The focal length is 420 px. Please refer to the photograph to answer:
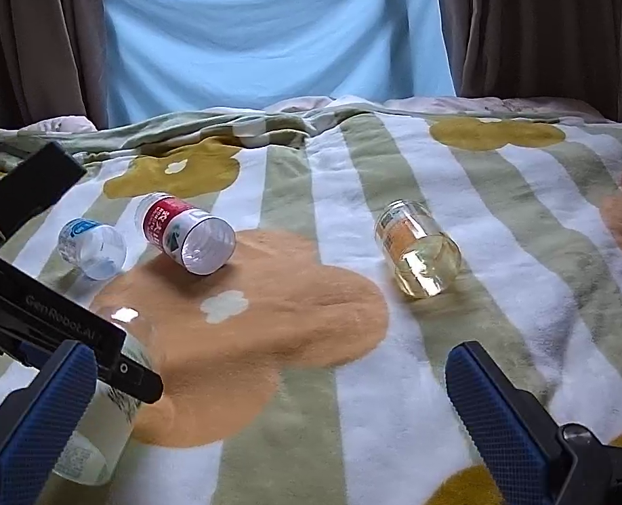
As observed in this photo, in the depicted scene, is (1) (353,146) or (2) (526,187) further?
(1) (353,146)

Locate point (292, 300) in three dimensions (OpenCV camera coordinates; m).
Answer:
(-0.016, 0.041, 0.358)

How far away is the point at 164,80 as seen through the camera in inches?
45.37

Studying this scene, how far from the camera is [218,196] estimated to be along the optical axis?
0.58 m

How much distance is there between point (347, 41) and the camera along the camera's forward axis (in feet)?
3.71

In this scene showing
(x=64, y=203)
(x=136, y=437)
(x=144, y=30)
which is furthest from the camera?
(x=144, y=30)

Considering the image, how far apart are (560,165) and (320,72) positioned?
33.67 inches

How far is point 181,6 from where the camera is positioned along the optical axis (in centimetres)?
104.5

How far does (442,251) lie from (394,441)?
16.8 cm

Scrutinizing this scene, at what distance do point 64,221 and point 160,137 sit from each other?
305 millimetres

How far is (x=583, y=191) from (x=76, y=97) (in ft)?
3.93

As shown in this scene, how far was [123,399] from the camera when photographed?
7.80 inches

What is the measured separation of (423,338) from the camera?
296 mm

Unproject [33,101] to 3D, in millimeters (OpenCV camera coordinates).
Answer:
(-780, -425, 932)

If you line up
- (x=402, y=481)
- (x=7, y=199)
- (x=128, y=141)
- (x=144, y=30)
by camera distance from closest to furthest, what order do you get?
1. (x=7, y=199)
2. (x=402, y=481)
3. (x=128, y=141)
4. (x=144, y=30)

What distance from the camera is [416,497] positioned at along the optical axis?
7.09 inches

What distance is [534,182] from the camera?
486 mm

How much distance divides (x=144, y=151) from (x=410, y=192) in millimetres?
542

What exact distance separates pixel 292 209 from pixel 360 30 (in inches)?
34.17

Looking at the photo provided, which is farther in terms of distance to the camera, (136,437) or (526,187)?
(526,187)

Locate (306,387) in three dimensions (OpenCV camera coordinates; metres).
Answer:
(-0.002, 0.091, 0.271)

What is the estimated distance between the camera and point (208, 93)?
1176 mm

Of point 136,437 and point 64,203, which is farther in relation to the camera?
point 64,203
